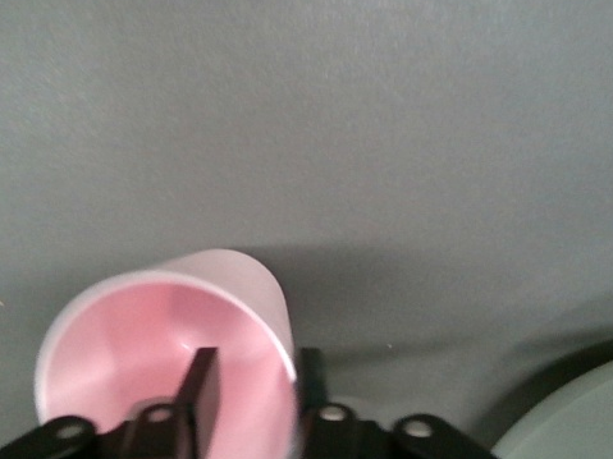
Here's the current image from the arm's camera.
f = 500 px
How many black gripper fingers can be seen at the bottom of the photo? Two
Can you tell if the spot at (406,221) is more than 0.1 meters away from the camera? yes
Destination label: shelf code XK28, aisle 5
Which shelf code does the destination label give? The label gives shelf code XK28.
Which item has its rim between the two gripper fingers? The pink cup has its rim between the gripper fingers.
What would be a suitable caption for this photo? Gripper at the rim of a pink cup
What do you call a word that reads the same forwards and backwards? A palindrome
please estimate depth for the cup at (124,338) 0.171 meters
